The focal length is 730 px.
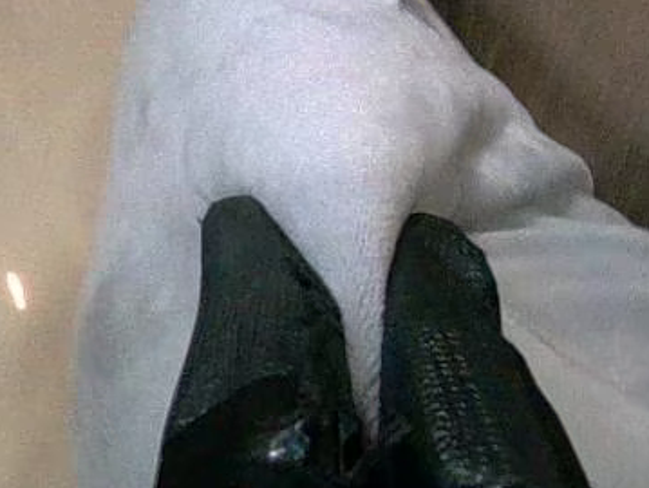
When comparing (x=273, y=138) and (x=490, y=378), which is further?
(x=273, y=138)

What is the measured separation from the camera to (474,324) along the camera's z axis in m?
0.067

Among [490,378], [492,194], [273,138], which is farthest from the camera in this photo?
[492,194]

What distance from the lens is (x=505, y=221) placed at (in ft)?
0.456

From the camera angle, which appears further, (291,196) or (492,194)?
(492,194)

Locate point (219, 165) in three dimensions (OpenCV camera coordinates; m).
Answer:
(-0.015, -0.011, 0.106)

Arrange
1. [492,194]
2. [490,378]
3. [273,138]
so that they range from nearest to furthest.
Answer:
[490,378], [273,138], [492,194]

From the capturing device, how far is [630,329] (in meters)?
0.139

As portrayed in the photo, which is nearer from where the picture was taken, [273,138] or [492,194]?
[273,138]

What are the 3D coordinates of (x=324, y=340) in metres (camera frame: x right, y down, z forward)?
(0.000, 0.009, 0.066)

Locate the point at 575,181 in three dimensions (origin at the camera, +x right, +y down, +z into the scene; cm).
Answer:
(5.8, -1.5, 17.1)

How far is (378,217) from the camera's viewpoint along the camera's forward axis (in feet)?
0.248

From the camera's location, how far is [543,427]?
6.3 cm

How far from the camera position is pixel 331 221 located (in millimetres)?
77

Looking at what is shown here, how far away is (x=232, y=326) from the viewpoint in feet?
0.220

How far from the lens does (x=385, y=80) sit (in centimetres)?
9.8

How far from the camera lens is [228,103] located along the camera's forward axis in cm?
11.1

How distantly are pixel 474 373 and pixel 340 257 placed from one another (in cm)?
1.8

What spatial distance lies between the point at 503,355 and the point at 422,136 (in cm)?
3.3

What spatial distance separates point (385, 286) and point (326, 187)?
1.4 centimetres

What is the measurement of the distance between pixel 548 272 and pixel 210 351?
0.294 ft

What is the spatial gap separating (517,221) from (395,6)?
0.156 feet

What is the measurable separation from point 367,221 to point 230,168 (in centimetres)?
3.2
